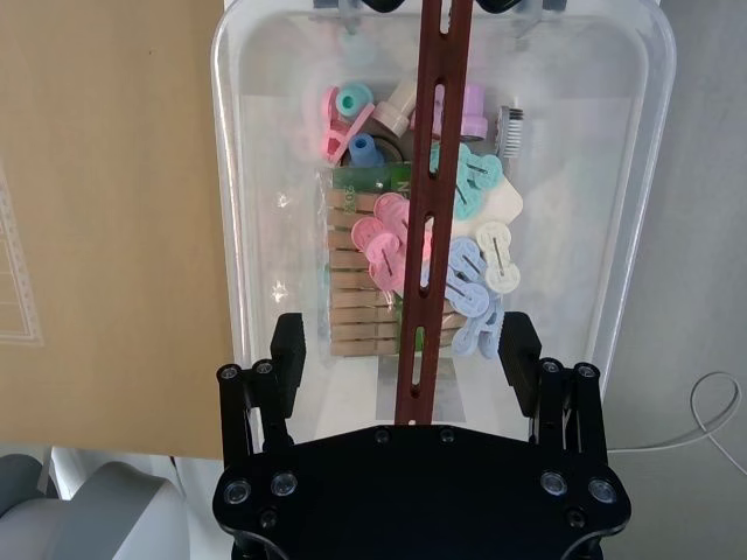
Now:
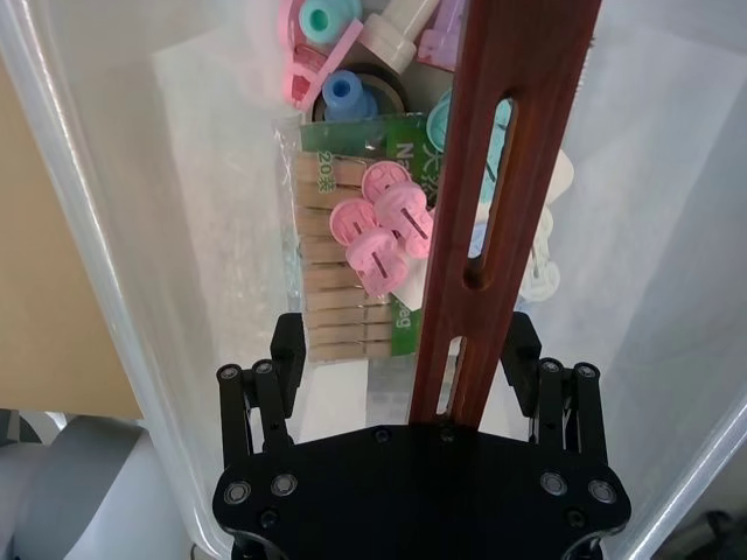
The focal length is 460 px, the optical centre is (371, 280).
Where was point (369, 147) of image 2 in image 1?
[379, 184]
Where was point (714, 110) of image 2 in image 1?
[611, 159]
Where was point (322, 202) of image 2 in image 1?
[346, 222]
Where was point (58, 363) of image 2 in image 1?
[107, 395]
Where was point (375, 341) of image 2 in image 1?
[384, 339]
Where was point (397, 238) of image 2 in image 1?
[399, 242]
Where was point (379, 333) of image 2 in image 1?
[387, 331]
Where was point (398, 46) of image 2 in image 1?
[397, 118]
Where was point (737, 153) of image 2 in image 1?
[633, 188]
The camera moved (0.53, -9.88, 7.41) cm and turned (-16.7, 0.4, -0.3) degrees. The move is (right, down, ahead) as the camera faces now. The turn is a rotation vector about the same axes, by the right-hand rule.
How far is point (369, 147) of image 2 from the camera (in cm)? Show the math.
In image 1: (379, 184)
Lens distortion: small
Without the rotation = (379, 184) rotated by (16.7, -0.4, 0.3) degrees = (377, 30)
Disparity in y = 30 - 147 = -117 px
Pixels from centre = 30 - 280 = -250 px
Depth = (focal length * move down - pixels from centre * move ahead) / disparity = (460 * (-9.88) - (-250) * 7.41) / (-117) = (-4544.8 - (-1852.5)) / (-117) = -2692.3 / (-117) = 23.0 cm
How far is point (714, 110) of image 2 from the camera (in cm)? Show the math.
In image 1: (611, 159)
Lens distortion: small
Without the rotation = (611, 159) rotated by (16.7, -0.4, 0.3) degrees = (639, 1)
Disparity in y = 1 - 110 = -109 px
Pixels from centre = 1 - 280 = -279 px
Depth = (focal length * move down - pixels from centre * move ahead) / disparity = (460 * (-9.88) - (-279) * 7.41) / (-109) = (-4544.8 - (-2067.39)) / (-109) = -2477.41 / (-109) = 22.7 cm
